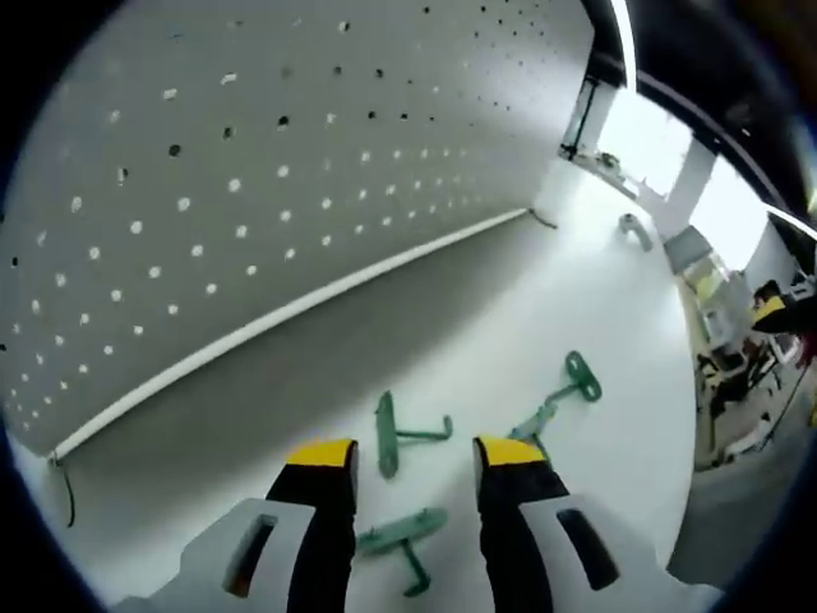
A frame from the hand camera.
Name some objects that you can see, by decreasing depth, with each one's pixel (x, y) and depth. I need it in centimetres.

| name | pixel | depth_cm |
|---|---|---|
| green metal hook | [388, 434] | 13.4 |
| green metal hook | [383, 539] | 8.6 |

